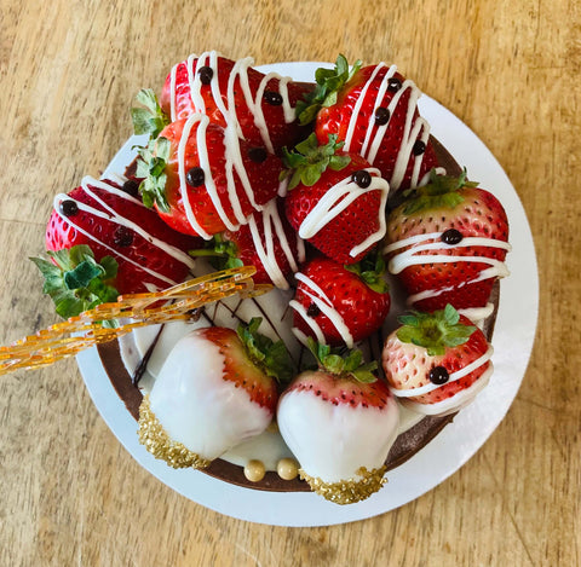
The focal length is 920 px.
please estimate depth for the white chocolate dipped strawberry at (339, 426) 11.2 inches
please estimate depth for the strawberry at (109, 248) 11.6 inches
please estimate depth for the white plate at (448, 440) 13.9 inches
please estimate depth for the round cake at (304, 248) 12.2 inches
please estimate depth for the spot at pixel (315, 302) 11.7 inches
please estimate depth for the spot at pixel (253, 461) 12.3 inches
